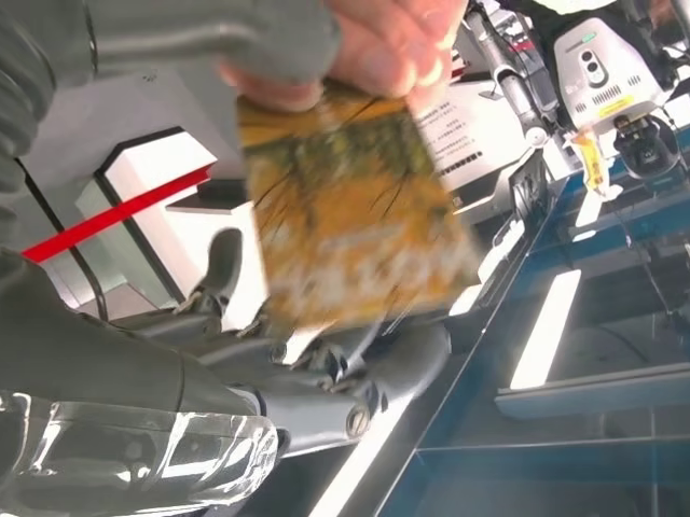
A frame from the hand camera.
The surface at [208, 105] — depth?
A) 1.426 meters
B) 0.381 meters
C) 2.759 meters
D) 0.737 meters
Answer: A) 1.426 meters
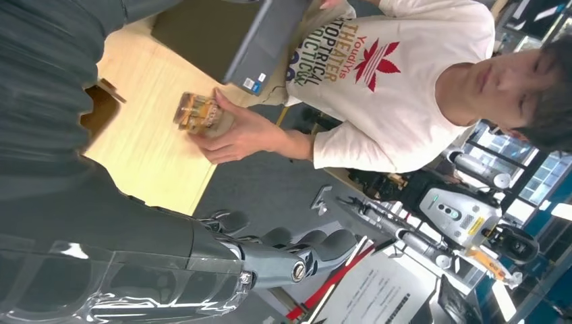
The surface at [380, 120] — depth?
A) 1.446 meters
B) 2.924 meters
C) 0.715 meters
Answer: C) 0.715 meters
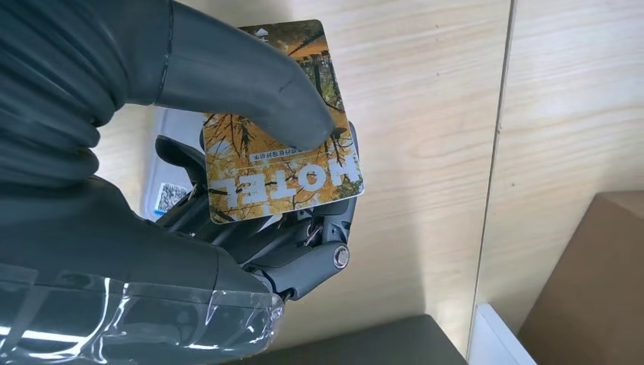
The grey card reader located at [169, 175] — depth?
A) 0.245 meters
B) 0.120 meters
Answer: A) 0.245 meters
